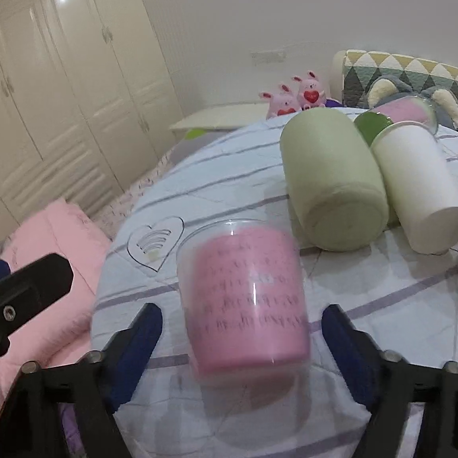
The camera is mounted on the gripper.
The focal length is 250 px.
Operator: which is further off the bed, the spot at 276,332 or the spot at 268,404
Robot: The spot at 276,332 is higher.
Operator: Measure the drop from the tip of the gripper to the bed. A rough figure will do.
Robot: The drop is 22 mm.
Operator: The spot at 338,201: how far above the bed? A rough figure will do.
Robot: Its height is 46 mm.
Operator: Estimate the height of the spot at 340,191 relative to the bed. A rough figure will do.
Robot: Its height is 51 mm.
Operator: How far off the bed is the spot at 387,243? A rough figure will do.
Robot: Its height is 0 mm.
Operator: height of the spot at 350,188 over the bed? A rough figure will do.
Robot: It's 52 mm up.
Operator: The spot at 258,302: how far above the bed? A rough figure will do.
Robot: Its height is 52 mm.
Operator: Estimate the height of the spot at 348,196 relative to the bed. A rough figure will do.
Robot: It's 48 mm up.
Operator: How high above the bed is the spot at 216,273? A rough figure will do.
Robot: It's 56 mm up.
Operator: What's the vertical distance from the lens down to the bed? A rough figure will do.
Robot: The camera is at 137 mm.
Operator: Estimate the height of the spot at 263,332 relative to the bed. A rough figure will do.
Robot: Its height is 50 mm.
